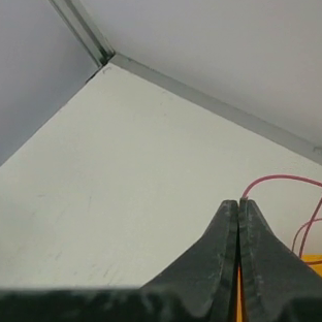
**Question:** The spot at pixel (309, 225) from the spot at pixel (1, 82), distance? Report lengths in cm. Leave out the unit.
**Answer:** 48

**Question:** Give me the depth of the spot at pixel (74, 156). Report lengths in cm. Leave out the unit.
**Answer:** 62

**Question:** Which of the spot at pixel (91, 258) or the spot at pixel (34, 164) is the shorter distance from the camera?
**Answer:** spot at pixel (91, 258)

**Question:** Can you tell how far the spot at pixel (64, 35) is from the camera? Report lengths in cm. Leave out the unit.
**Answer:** 71

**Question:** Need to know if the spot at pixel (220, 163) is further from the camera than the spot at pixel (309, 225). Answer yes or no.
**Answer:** Yes.

